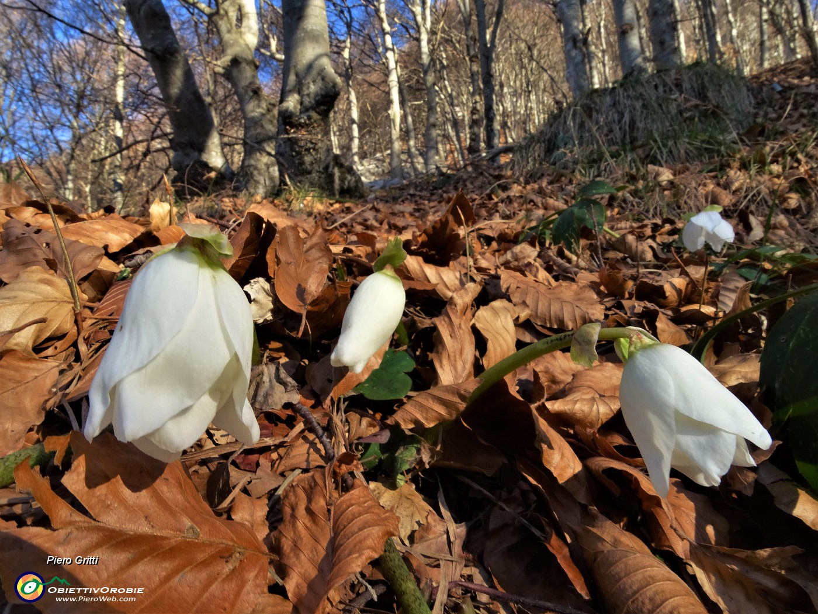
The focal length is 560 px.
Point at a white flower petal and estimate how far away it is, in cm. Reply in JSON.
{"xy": [650, 417], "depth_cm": 14.9}
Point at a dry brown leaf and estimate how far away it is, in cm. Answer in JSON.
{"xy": [553, 300], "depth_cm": 25.2}
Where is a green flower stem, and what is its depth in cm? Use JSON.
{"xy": [537, 353], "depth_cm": 16.7}
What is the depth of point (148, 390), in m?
0.133
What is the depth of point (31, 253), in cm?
23.2
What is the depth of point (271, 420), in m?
0.201
